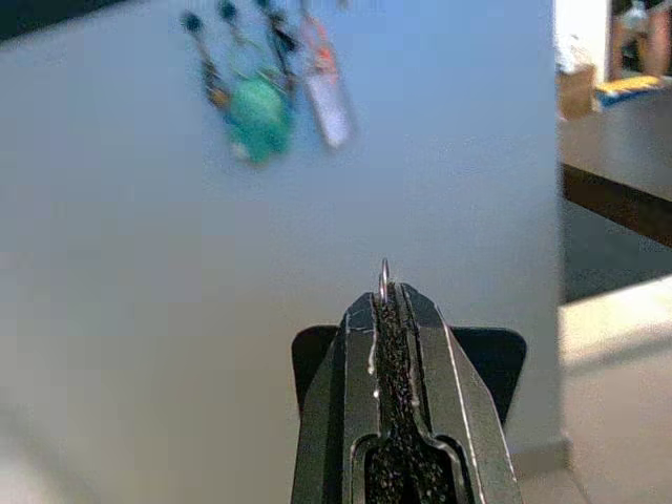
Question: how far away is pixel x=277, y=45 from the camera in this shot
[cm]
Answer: 43.6 centimetres.

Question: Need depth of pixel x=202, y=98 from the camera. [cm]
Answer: 46.0 centimetres.

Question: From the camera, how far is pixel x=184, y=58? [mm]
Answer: 443 millimetres.

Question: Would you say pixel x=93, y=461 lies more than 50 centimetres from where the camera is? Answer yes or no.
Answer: Yes.

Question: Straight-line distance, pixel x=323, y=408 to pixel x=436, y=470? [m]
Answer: 0.021 metres.

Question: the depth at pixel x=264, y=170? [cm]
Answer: 50.5 centimetres.

